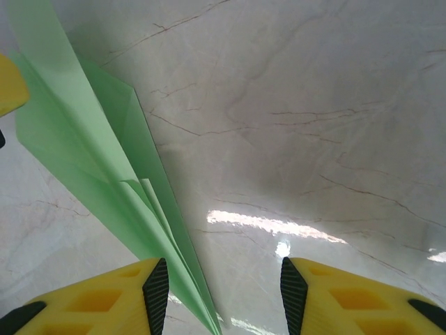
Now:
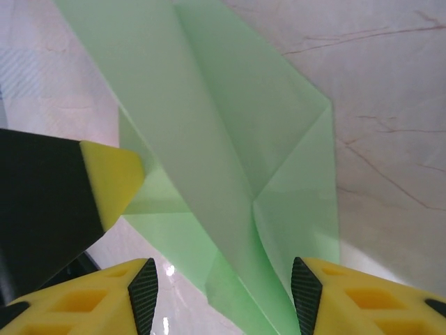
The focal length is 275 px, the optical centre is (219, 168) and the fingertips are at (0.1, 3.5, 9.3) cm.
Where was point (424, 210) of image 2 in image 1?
[199, 138]
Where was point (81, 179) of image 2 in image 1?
out of view
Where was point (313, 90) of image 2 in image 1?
[122, 84]
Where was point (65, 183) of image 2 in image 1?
out of view
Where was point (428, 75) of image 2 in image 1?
[170, 56]
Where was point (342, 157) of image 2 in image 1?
[151, 122]
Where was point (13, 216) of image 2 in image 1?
out of view
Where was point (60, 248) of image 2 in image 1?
out of view
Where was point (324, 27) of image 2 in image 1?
[116, 43]
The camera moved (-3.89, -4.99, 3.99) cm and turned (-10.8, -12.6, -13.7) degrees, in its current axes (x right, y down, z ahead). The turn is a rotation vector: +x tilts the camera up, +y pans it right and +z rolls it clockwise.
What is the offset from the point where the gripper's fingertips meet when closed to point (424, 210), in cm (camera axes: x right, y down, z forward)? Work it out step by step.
In image 1: (199, 138)
Lens distortion: small
Corrected for the turn = (199, 138) rotated by (10.8, 12.6, 13.7) degrees = (274, 87)
Shift in x = 274 − 424 = -150 px
Pixels from centre = 274 − 219 = 55 px
Depth = (focal length × move right − pixels from centre × move ahead) ÷ shift = (275 × (-3.89) − 55 × 3.99) ÷ (-150) = (-1069.75 − 219.45) ÷ (-150) = -1289.2 ÷ (-150) = 8.6 cm
Right of the camera = (x − centre x) × depth ÷ focal length = (424 − 219) × 8.6 ÷ 275 = 6.4 cm
Down from the camera = (y − centre y) × depth ÷ focal length = (210 − 168) × 8.6 ÷ 275 = 1.3 cm
From the fingertips = (right, down, depth) − fingertips = (6.4, 1.3, 8.6) − (0.1, 3.5, 9.3) = (6.3, -2.2, -0.7) cm
Between the fingers? no
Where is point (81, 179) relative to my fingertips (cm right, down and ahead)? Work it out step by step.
In image 1: out of view, so can't triangulate
Depth by eye ≈ 9.9 cm
Right of the camera = (x − centre x) × depth ÷ focal length = (81 − 219) × 9.9 ÷ 275 = -5.0 cm
Down from the camera = (y − centre y) × depth ÷ focal length = (179 − 168) × 9.9 ÷ 275 = 0.4 cm
From the fingertips = (right, down, depth) − fingertips = (-5.0, 0.4, 9.9) − (0.1, 3.5, 9.3) = (-5.1, -3.1, 0.6) cm
Between the fingers? no
